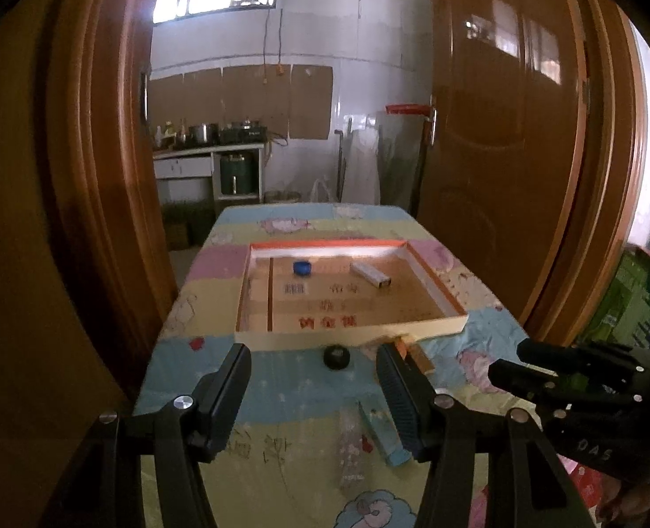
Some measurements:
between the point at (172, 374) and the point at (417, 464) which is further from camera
The point at (172, 374)
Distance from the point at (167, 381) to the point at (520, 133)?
94.1 centimetres
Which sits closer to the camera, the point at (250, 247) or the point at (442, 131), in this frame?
The point at (250, 247)
